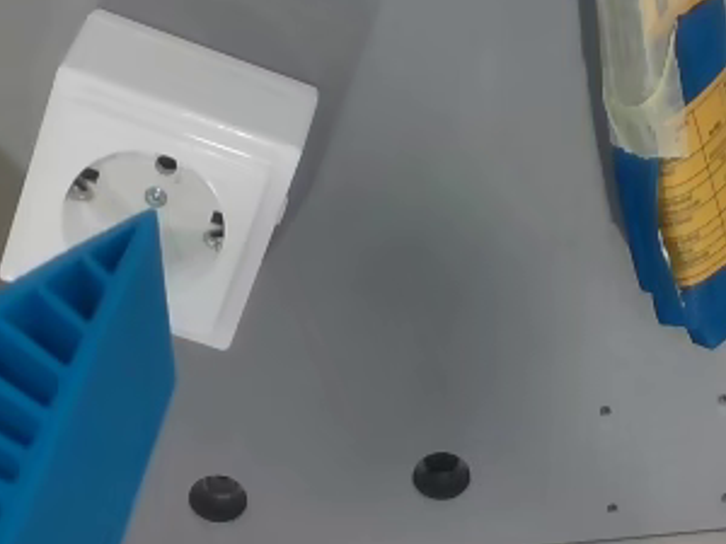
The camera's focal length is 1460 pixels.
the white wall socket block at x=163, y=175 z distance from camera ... 38 cm
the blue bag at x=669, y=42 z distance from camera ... 36 cm
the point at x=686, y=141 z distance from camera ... 37 cm
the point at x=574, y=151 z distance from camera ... 41 cm
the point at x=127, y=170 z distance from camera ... 38 cm
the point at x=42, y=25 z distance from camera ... 40 cm
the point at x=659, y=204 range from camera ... 38 cm
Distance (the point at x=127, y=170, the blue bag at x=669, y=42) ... 14 cm
